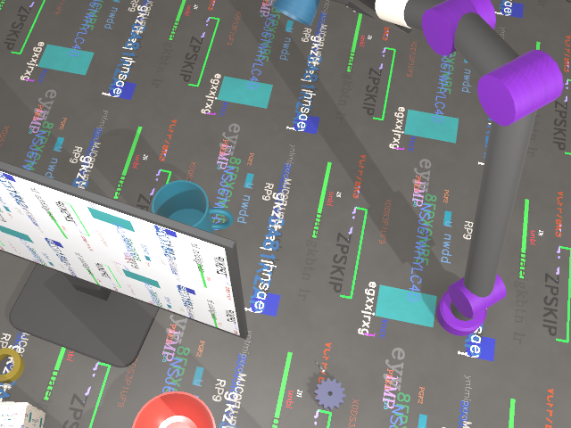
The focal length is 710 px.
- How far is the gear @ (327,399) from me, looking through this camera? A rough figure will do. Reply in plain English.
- About 1075 mm from the camera.
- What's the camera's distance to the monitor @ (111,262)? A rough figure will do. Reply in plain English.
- Around 885 mm.
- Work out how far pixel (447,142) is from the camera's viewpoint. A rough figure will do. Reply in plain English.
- Roughly 1284 mm.
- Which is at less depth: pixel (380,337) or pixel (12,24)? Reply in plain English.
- pixel (380,337)
